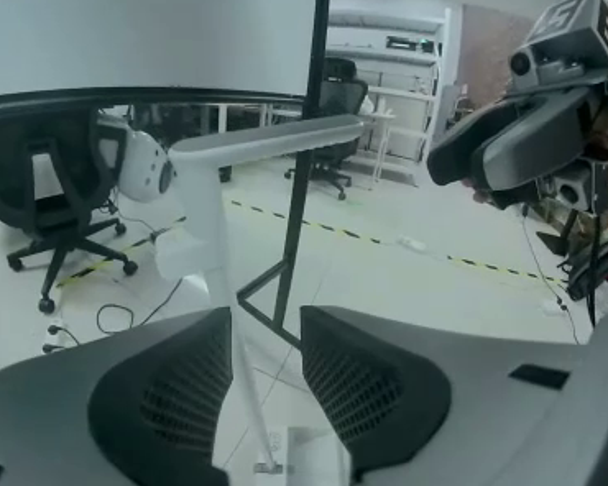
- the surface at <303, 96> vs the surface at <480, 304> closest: The surface at <303, 96>.
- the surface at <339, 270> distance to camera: 138cm.
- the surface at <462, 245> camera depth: 178cm.
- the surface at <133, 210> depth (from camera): 146cm.
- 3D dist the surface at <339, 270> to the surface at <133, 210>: 139cm.
